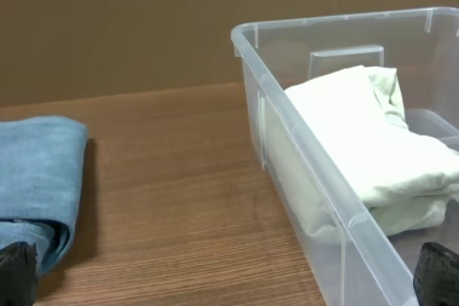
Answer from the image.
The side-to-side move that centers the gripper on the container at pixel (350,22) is 14 centimeters right.
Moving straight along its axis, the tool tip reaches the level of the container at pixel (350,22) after 38 centimeters.
